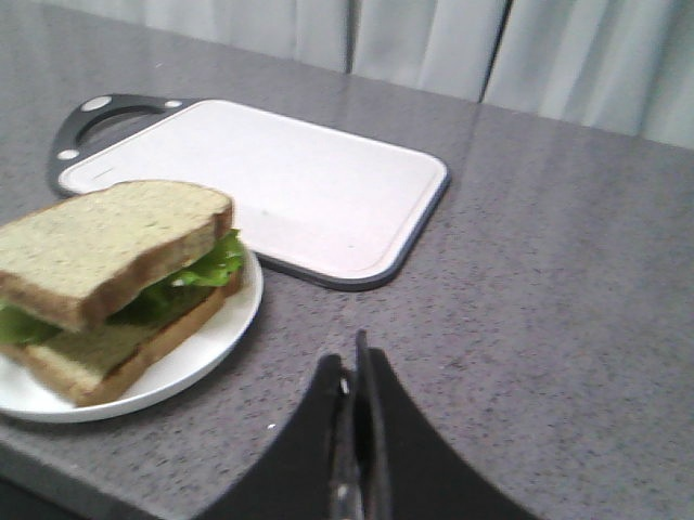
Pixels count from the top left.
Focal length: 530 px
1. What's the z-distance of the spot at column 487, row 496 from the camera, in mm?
The spot at column 487, row 496 sits about 65 mm away.
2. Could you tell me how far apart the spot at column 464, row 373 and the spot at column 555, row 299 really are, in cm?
About 11.4 cm.
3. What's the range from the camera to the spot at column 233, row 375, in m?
0.313 m or so.
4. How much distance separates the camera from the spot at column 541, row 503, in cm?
The spot at column 541, row 503 sits about 26.9 cm away.
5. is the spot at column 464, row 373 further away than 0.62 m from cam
no
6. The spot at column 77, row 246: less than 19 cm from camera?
no
